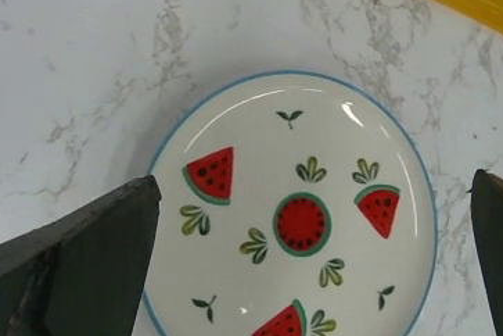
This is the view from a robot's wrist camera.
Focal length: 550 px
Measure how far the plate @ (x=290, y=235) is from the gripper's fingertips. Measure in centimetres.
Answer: 21.4 cm.
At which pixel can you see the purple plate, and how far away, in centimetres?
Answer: Purple plate not visible.
